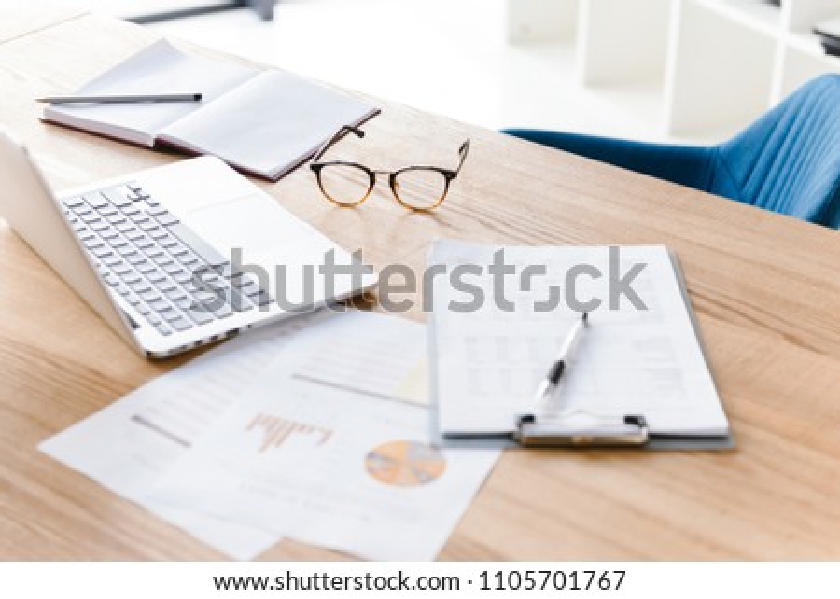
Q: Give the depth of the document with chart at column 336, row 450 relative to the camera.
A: 132.4 cm from the camera.
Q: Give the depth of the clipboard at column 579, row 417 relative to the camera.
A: 134.8 cm from the camera.
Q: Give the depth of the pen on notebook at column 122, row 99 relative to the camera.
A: 179.5 cm from the camera.
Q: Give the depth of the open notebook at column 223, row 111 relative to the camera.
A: 177.5 cm from the camera.
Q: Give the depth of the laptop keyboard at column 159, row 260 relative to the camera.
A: 152.9 cm from the camera.
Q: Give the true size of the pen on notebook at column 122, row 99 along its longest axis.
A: About 15.7 cm.
